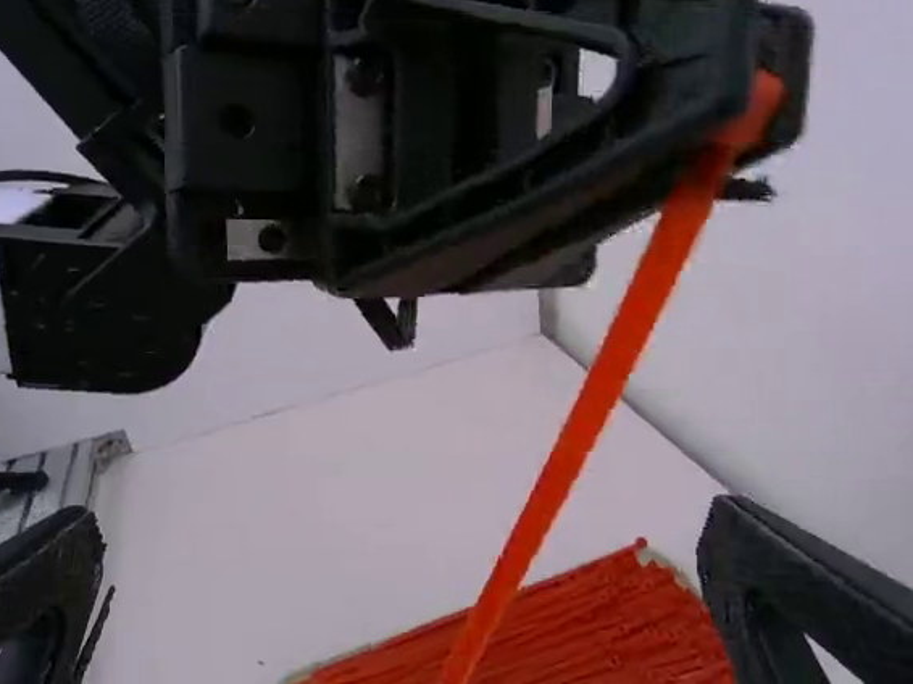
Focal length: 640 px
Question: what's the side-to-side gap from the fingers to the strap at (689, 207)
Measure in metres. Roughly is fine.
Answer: 0.04 to the right

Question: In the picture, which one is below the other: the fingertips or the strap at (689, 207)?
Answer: the fingertips

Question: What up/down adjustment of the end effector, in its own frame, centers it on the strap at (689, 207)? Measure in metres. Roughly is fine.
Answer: 0.05 up

